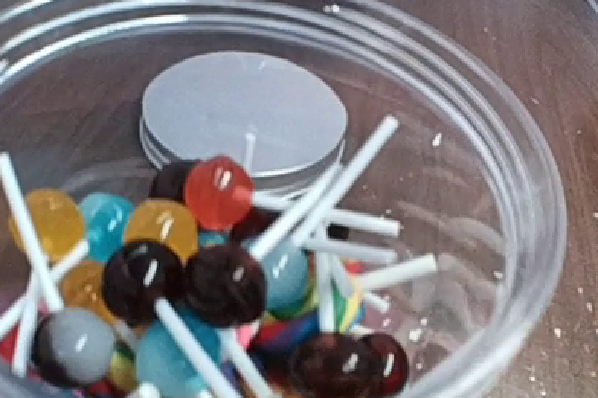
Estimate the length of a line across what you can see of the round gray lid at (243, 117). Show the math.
True size ≈ 8.3 cm
Opposite edges: (143, 94), (342, 140)
Size in pixels = √((342 − 143)² + (140 − 94)²) = 204 px
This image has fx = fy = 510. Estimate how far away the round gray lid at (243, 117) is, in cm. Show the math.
Distance from the camera = focal length × true size / size in pixels = 510 × 8.3 / 204 = 20.8 cm
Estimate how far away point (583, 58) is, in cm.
32.2
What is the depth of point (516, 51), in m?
0.309
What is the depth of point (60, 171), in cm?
18.8
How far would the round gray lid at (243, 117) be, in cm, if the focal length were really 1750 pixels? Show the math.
Distance from the camera = focal length × true size / size in pixels = 1750 × 8.3 / 204 = 71.2 cm
